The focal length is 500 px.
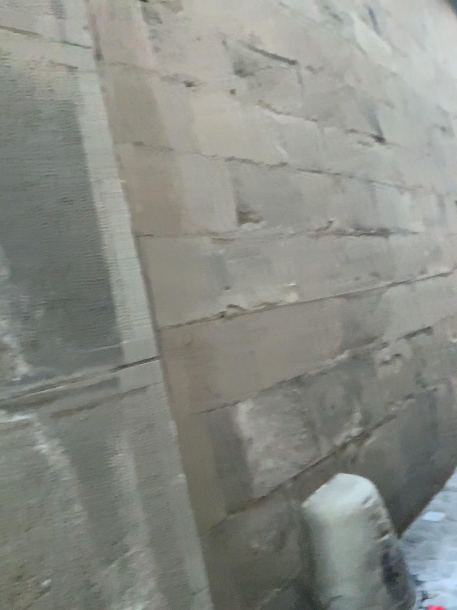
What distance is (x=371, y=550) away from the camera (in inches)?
70.9

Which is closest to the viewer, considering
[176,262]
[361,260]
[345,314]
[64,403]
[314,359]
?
[64,403]

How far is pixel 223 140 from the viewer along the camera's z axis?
1.95m

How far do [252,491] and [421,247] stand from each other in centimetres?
208

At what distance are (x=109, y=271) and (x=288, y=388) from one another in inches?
36.0

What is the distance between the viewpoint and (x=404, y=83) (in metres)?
3.64

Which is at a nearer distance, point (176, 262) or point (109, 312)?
point (109, 312)

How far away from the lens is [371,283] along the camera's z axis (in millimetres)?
2553

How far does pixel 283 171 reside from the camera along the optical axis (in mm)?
2189

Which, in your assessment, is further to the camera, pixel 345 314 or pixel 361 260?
pixel 361 260

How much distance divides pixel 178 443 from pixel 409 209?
231cm

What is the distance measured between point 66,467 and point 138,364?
31 cm

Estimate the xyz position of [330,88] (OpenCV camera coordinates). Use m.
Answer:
(0.55, -1.11, 2.65)

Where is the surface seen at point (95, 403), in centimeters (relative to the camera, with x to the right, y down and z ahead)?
(-33, 26, 124)

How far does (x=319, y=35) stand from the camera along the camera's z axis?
267cm

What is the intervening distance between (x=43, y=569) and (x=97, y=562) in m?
0.13

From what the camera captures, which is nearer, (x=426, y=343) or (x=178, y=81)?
(x=178, y=81)

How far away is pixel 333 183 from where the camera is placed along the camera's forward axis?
247 cm

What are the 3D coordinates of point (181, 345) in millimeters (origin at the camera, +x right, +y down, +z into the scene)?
(-148, 150, 1603)

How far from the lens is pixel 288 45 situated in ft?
7.97

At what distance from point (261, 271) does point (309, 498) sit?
0.87m

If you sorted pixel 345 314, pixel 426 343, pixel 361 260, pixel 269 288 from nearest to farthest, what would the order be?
pixel 269 288 → pixel 345 314 → pixel 361 260 → pixel 426 343

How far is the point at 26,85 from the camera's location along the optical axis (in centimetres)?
126
